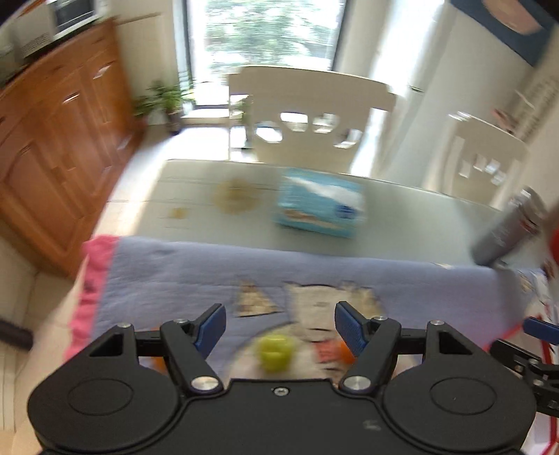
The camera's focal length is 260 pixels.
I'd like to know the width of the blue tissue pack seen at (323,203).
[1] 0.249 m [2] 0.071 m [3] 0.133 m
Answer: [3] 0.133 m
